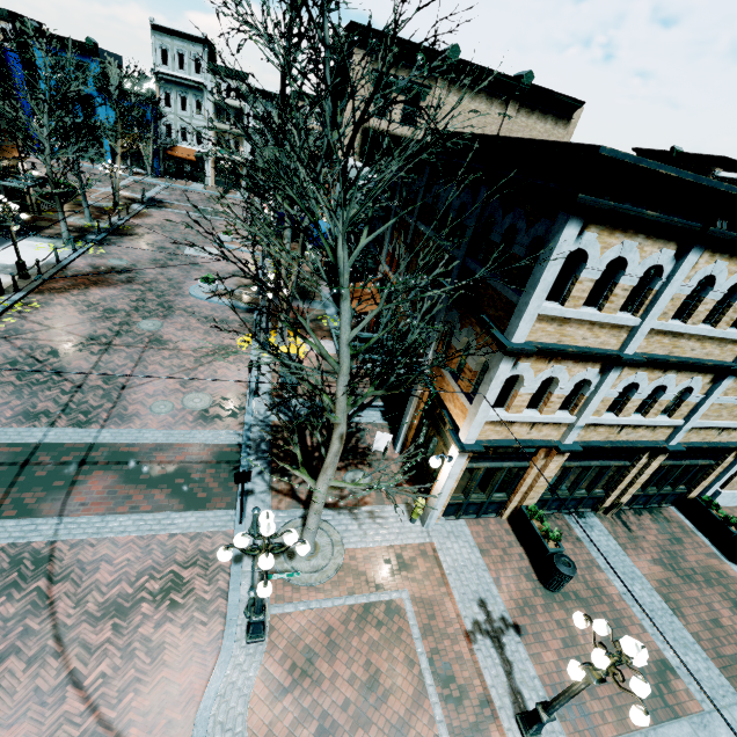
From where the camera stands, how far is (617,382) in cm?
919

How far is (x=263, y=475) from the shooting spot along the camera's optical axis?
36.4 feet

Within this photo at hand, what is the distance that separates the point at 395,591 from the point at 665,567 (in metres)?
8.93

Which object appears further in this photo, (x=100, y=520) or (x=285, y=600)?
(x=100, y=520)

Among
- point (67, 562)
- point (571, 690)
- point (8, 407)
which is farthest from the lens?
point (8, 407)

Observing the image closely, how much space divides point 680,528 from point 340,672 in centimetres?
1285

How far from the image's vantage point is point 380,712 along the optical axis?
279 inches

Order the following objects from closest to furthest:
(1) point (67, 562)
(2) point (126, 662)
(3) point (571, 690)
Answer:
(3) point (571, 690) → (2) point (126, 662) → (1) point (67, 562)

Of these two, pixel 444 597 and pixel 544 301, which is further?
pixel 444 597

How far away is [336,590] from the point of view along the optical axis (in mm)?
8802

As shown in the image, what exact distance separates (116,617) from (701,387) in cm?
1507

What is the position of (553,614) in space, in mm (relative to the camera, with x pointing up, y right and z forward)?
(-6286, 4715, 9439)

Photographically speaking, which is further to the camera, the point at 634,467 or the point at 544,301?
the point at 634,467

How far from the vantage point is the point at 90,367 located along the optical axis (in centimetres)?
1369

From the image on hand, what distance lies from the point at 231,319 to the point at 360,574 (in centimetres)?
1418

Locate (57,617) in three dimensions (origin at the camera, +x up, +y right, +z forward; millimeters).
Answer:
(-4939, -6179, 7345)

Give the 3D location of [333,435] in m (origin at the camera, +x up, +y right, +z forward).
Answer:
(-1.35, -0.72, 7.52)

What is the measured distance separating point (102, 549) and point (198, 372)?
24.5 feet

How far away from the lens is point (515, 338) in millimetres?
7518

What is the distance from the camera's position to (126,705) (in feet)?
21.4

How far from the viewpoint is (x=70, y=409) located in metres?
11.8

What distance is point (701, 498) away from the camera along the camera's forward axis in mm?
13117

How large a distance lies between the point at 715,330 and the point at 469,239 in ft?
20.1
